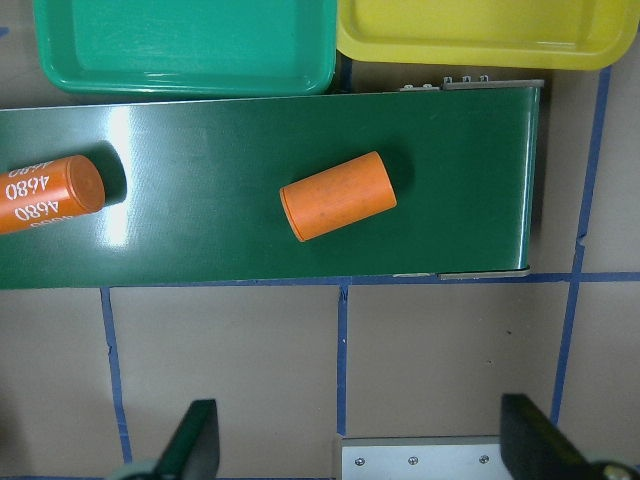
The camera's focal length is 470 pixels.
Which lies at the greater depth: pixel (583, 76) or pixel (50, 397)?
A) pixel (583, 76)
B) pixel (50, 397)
B) pixel (50, 397)
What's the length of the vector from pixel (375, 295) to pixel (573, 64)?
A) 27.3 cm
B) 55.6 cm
A) 27.3 cm
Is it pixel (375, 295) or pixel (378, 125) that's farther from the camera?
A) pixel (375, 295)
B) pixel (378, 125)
A) pixel (375, 295)
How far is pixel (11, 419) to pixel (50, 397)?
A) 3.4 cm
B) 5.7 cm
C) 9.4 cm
B) 5.7 cm
